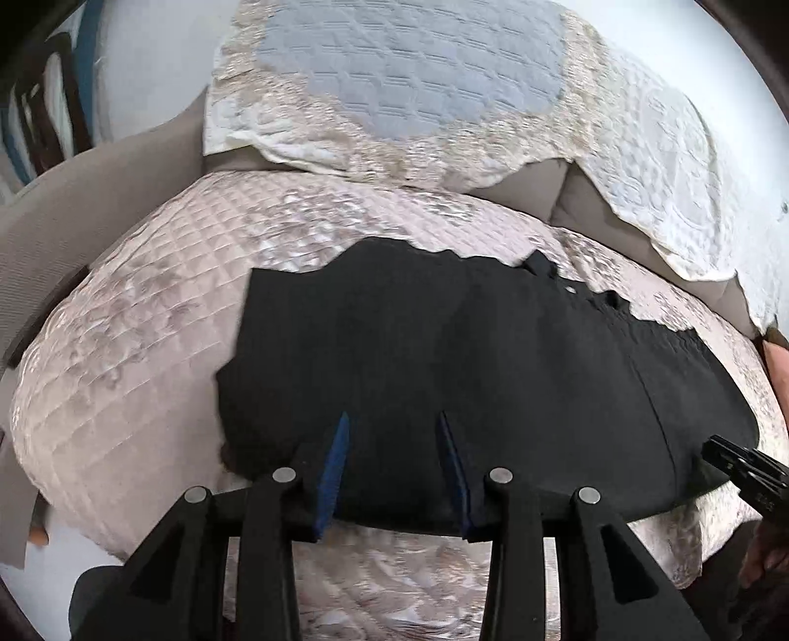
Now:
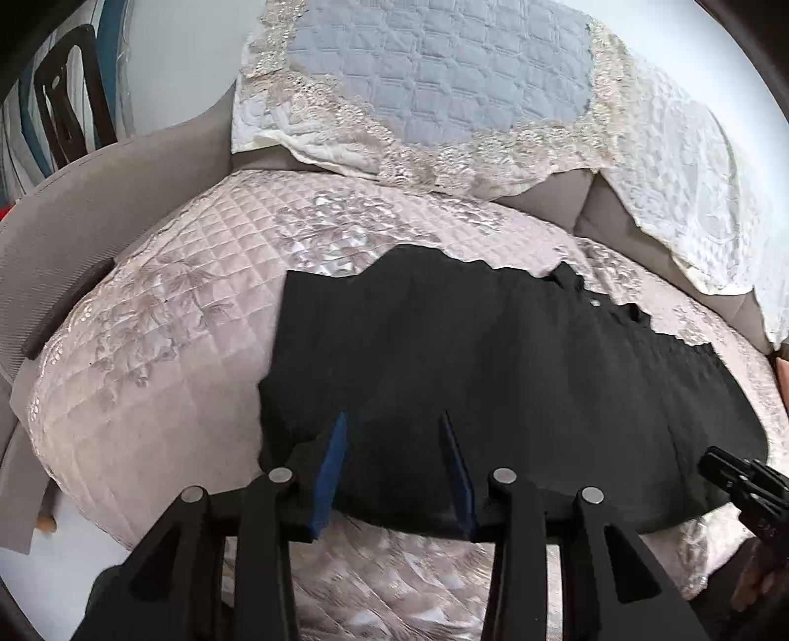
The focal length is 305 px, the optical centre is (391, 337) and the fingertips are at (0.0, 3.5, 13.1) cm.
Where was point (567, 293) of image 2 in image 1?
[541, 280]
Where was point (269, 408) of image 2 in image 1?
[231, 407]
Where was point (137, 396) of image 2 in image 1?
[109, 399]
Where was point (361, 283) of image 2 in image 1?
[324, 277]
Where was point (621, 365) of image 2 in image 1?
[602, 353]
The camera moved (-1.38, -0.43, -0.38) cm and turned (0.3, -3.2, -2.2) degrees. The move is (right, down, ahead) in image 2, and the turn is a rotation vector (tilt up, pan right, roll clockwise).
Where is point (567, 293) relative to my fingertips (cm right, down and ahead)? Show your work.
Match in image 1: (541, 280)
Lens distortion: too large to triangulate
Estimated depth ≈ 27.3 cm
Right of the camera ≈ 18.1 cm
Down from the camera ≈ -4.5 cm
From the fingertips = (right, down, depth) − fingertips = (18.1, -4.5, 27.3) − (0.0, 3.5, 13.1) = (18.1, -8.0, 14.2) cm
Between the fingers? no
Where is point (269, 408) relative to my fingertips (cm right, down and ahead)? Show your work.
Match in image 1: (231, 407)
Lens distortion: too large to triangulate
Estimated depth ≈ 14.4 cm
Right of the camera ≈ -6.2 cm
Down from the camera ≈ 3.6 cm
From the fingertips = (right, down, depth) − fingertips = (-6.2, 3.6, 14.4) − (0.0, 3.5, 13.1) = (-6.2, 0.1, 1.3) cm
Between the fingers? no
